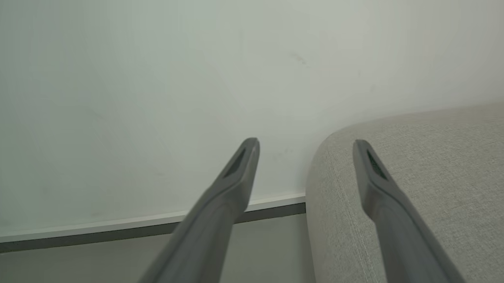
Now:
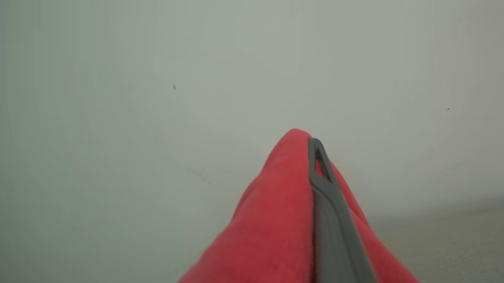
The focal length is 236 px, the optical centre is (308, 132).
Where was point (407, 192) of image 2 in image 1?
[472, 74]
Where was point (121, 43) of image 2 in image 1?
out of view
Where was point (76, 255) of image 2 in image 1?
[179, 141]
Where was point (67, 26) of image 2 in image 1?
out of view
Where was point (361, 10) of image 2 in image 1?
out of view
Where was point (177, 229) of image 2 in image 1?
[263, 114]
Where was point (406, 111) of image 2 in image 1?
out of view
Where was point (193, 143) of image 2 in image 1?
[276, 23]
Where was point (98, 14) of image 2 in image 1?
out of view
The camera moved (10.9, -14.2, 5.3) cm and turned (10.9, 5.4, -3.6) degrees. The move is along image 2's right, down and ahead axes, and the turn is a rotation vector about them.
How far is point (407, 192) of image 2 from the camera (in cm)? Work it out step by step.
In image 1: (472, 74)
Lens distortion: too large to triangulate
Depth ≈ 53.2 cm
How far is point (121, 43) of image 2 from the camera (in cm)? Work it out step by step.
In image 1: out of view, so can't triangulate
Depth ≈ 34.4 cm
